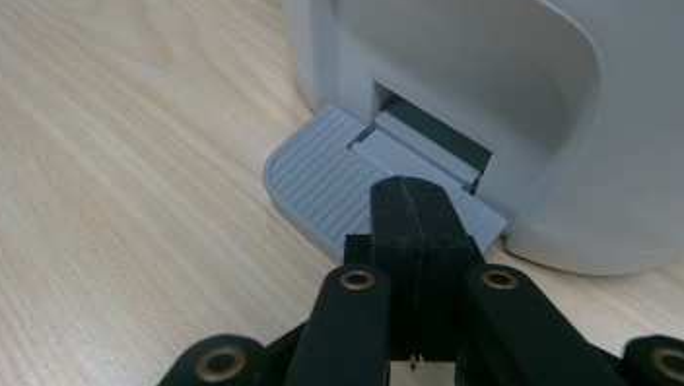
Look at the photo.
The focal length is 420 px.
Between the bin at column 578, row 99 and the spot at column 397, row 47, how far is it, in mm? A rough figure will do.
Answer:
44 mm
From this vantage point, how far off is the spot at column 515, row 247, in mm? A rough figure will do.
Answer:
117 mm
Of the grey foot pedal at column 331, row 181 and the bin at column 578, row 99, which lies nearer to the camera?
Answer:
the bin
